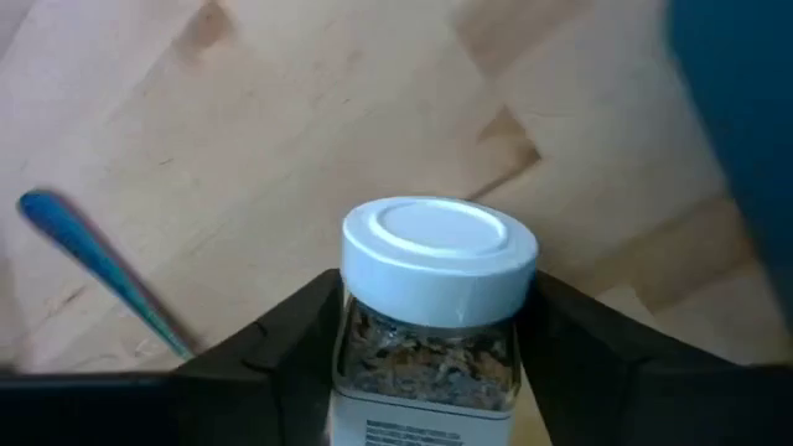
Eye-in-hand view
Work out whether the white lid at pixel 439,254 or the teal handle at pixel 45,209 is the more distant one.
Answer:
The teal handle
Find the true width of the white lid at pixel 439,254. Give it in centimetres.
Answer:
4.1 cm
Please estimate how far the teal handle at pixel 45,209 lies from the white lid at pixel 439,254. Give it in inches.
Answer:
5.7 in
